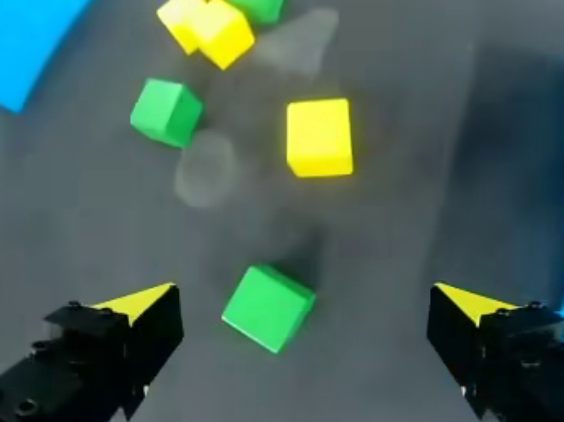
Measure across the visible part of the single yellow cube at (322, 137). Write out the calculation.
True span ≈ 3.1 cm
Edge pixels: (285, 139), (350, 137)
Span in the image = √((350 - 285)² + (139 - 137)²) = 65 px
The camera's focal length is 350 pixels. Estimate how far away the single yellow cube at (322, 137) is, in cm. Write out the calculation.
Distance from the camera = focal length · true span / span in the image = 350 · 3.1 / 65 = 16.7 cm
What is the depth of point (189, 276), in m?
0.178
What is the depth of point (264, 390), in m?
0.154
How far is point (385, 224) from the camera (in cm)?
17.3
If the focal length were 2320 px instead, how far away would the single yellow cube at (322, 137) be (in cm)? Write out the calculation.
Distance from the camera = focal length · true span / span in the image = 2320 · 3.1 / 65 = 110.6 cm
